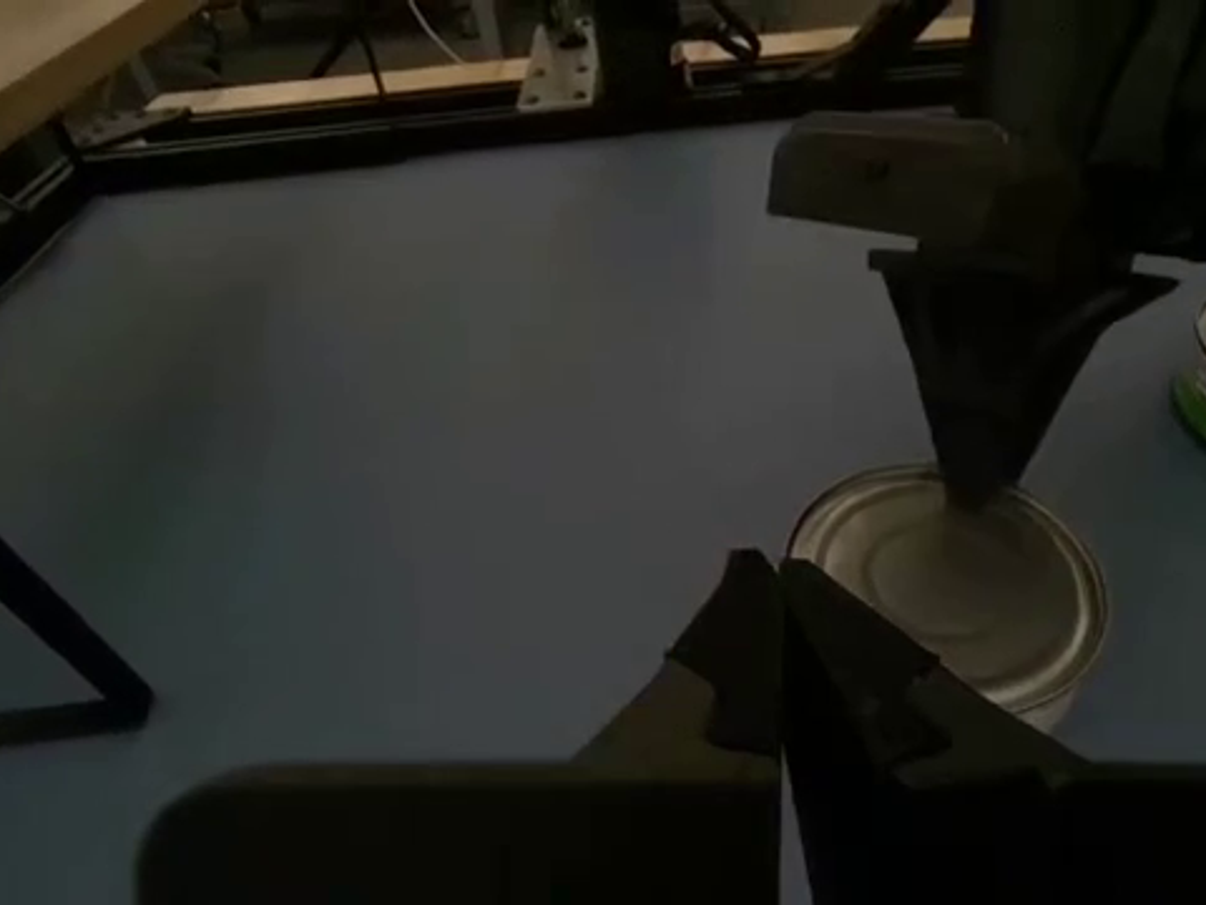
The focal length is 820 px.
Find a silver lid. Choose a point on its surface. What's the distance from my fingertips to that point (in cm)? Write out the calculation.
Where the fingertips would meet: pixel (791, 601), depth ≈ 11.0 cm
Silver lid: pixel (981, 579), depth ≈ 23.0 cm
Forward = object depth − fingertip depth = 23.0 − 11.0 = 12.0 cm
Right of the fingertips ≈ 6.5 cm
Down from the fingertips ≈ 1.5 cm
Total distance = √(forward² + right² + down²) = √(12.0² + 6.5² + 1.5²) = 13.7 cm
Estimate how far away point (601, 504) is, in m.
0.293
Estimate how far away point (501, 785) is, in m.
0.035
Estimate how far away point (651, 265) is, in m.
0.412
